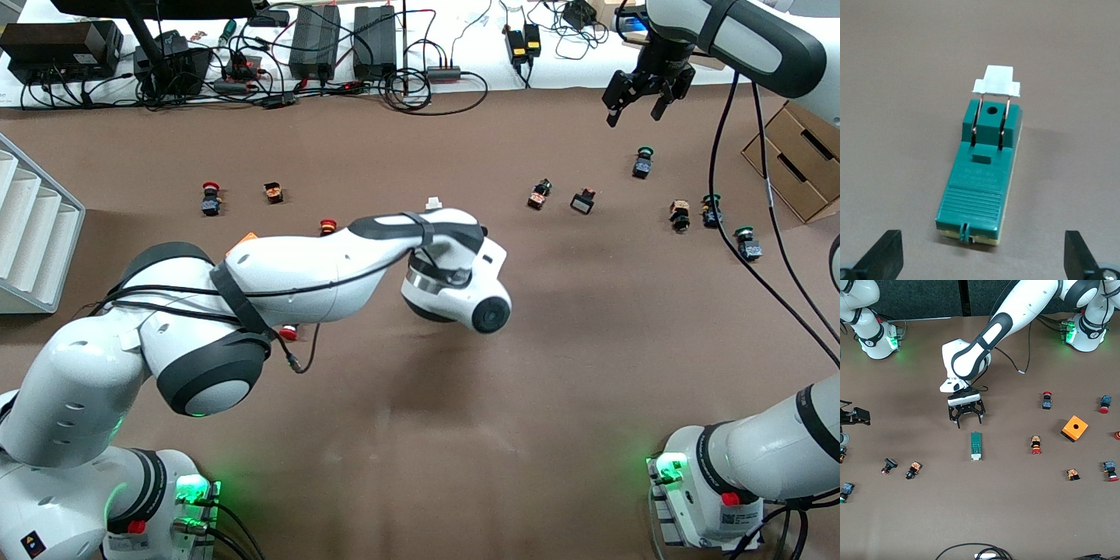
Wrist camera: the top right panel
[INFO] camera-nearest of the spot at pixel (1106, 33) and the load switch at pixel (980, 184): the load switch at pixel (980, 184)
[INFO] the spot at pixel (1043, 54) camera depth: 34.2 centimeters
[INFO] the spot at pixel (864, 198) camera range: 23.4 centimeters
